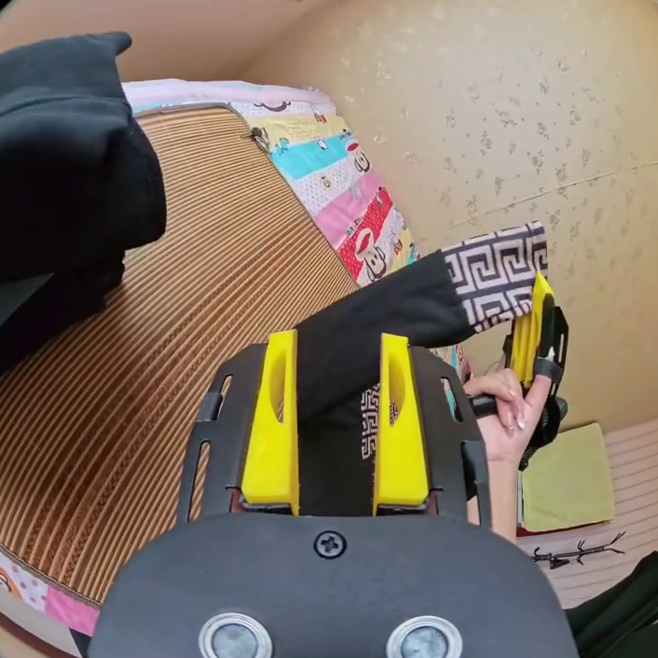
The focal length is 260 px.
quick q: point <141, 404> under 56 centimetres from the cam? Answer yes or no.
Yes.
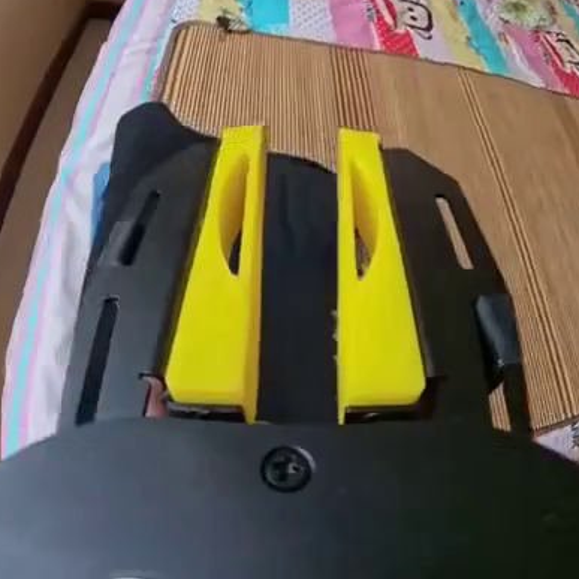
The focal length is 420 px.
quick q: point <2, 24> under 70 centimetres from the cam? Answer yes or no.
No.
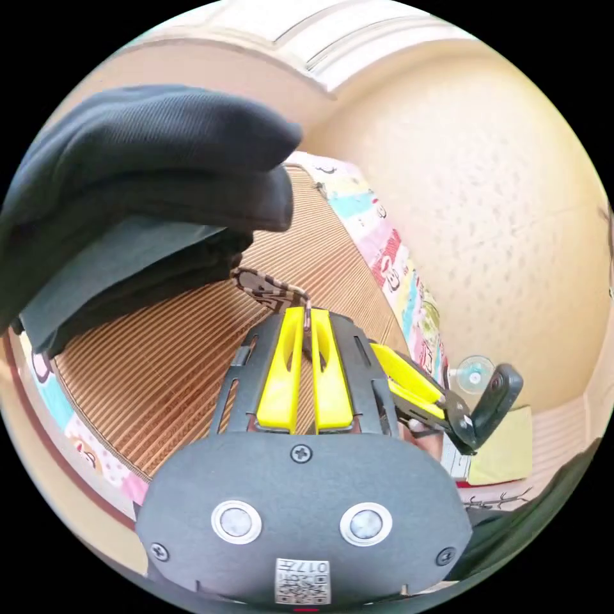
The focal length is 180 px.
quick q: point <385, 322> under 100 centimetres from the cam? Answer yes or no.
Yes.
